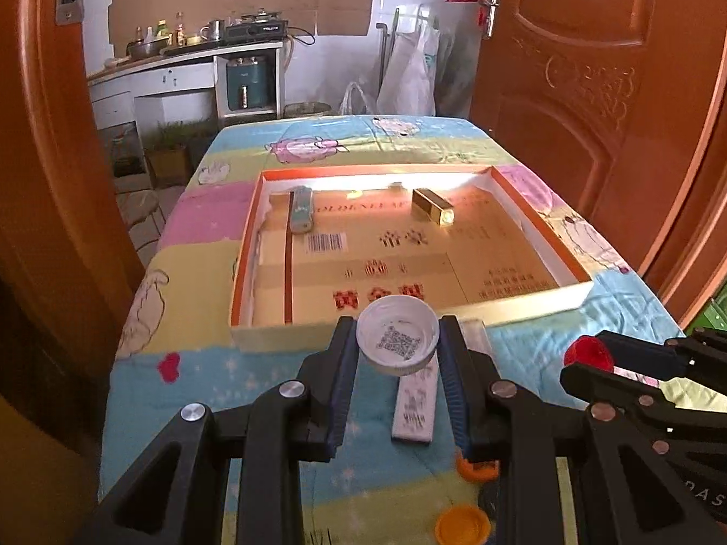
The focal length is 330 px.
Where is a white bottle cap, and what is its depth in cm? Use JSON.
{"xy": [397, 329], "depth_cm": 11.9}
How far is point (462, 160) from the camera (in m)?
0.525
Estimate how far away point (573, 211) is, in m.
0.433
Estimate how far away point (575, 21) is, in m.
0.589
